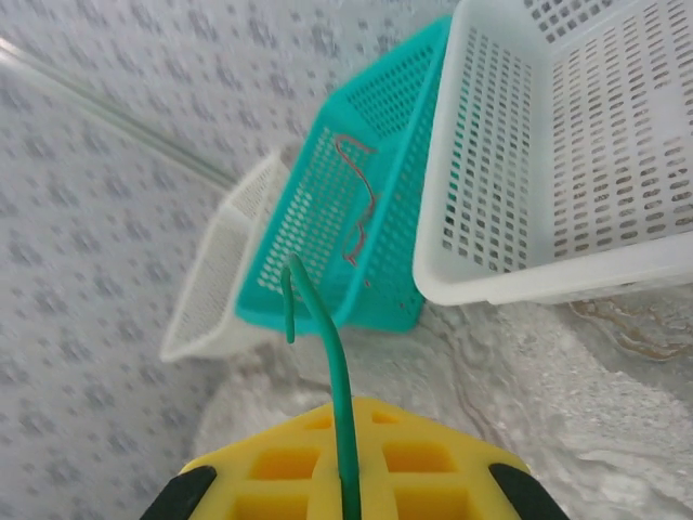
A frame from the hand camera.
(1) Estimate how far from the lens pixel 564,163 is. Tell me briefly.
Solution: Close to 0.354 meters.
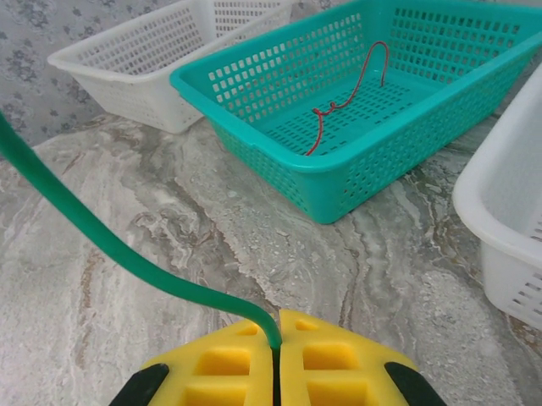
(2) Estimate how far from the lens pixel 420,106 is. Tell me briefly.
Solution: Close to 0.241 meters.
